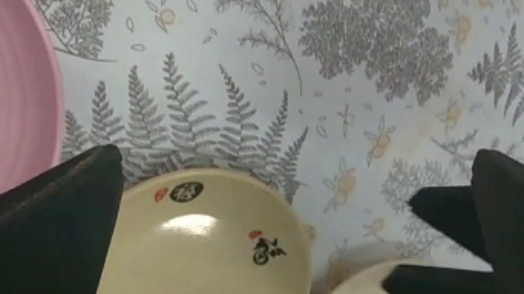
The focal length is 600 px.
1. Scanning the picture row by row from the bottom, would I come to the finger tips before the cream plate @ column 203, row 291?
no
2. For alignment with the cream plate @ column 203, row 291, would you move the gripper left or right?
left
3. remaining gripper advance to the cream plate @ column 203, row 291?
approx. 0.049 metres
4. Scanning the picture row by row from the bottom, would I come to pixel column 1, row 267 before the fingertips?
yes
